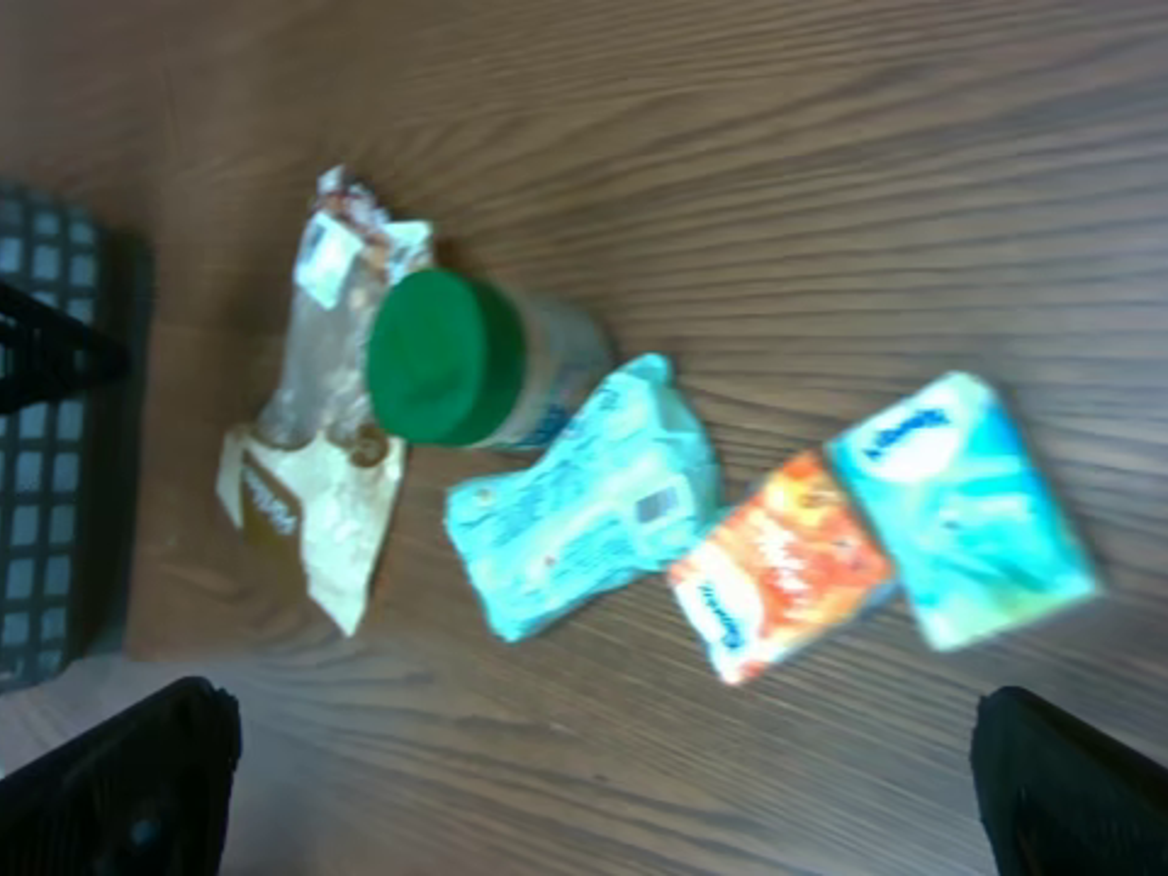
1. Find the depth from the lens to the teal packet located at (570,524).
About 322 mm.
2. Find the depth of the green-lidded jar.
About 276 mm.
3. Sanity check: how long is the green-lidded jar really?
It's about 86 mm long.
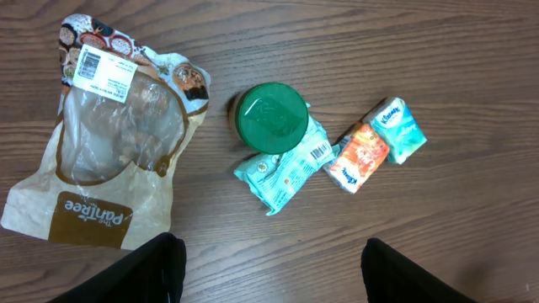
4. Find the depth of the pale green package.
About 302 mm.
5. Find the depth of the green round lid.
About 245 mm.
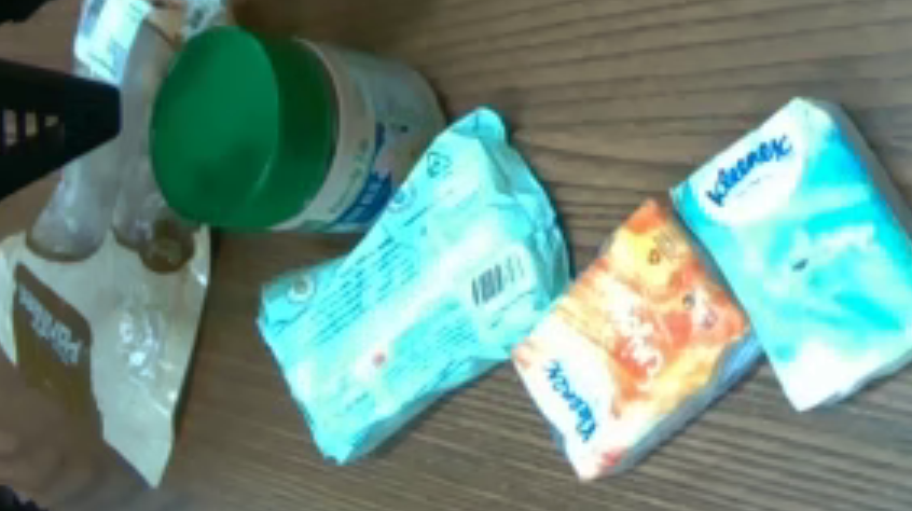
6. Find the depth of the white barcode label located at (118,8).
About 463 mm.
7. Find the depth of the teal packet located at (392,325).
About 366 mm.
